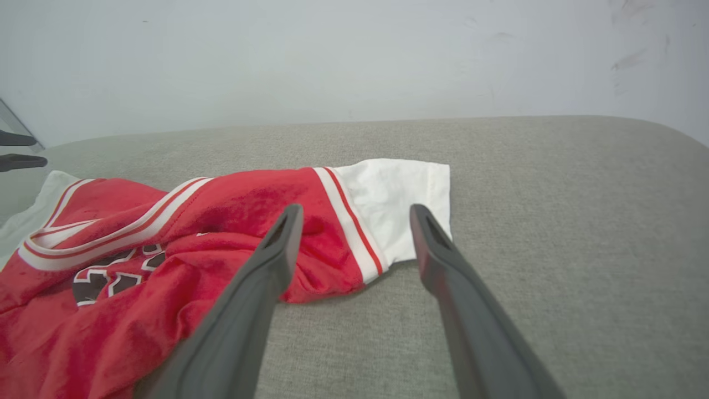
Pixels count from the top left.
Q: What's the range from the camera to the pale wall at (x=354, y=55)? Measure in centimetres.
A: 47.8
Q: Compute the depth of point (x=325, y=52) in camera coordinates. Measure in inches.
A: 19.0
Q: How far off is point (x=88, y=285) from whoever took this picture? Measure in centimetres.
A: 18.5
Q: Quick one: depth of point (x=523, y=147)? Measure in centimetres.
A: 28.4
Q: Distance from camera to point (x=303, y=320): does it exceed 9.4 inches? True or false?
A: false
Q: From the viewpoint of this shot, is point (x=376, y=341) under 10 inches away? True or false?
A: true
